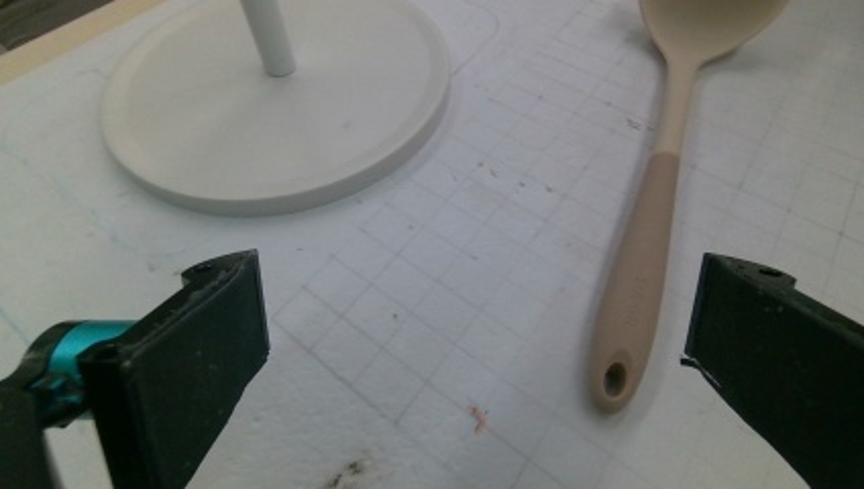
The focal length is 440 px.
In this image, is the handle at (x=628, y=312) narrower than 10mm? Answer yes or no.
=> No.
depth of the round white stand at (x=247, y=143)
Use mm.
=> 242mm.
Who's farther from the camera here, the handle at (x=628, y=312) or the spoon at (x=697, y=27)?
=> The spoon.
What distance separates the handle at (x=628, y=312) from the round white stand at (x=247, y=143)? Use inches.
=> 8.2in.
